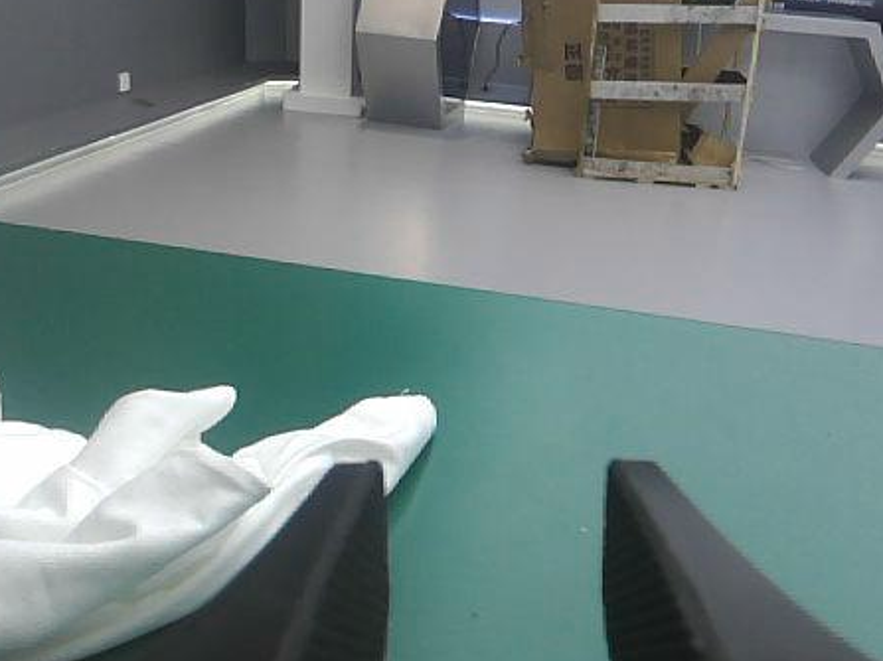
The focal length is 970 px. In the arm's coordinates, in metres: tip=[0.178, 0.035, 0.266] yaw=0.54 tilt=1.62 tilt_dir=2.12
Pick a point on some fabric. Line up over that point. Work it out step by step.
Fabric: pixel (16, 547)
Going straight down, the gripper lands: below the picture
Error right in the picture ≈ -0.151 m
Error up in the picture ≈ 0.187 m
Picture right, in the arm's axes = (cos(yaw), sin(yaw)) = (cos(0.54), sin(0.54)) = (0.858, 0.514)
Picture up, in the arm's axes = (-sin(yaw), cos(yaw)) = (-0.514, 0.858)
Move = error right × picture right + error up × picture up = -0.151 × (0.858, 0.514) + 0.187 × (-0.514, 0.858) = (-0.226, 0.083) m
Goal = tip + move = (0.178, 0.035) + (-0.226, 0.083) = (-0.048, 0.118) m
Length of the move = √((-0.226)² + 0.083²) = 0.241 m
Lined up before the move (within 0.02 m)? 0.241 ≥ 0.02, so no
